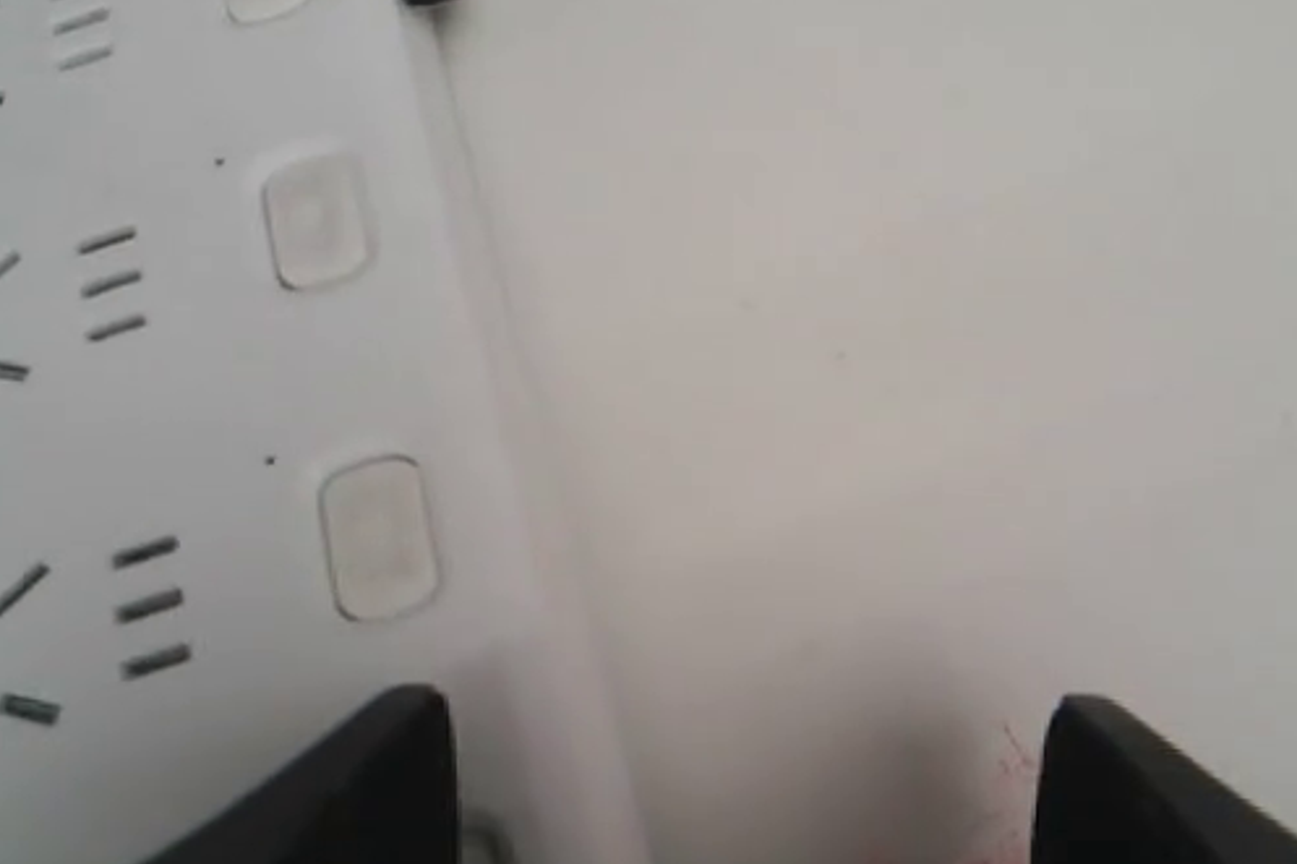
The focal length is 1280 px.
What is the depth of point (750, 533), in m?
0.165
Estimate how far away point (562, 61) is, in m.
0.193
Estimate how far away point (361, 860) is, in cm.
9.5
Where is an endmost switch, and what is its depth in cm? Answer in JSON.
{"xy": [377, 523], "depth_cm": 14.2}
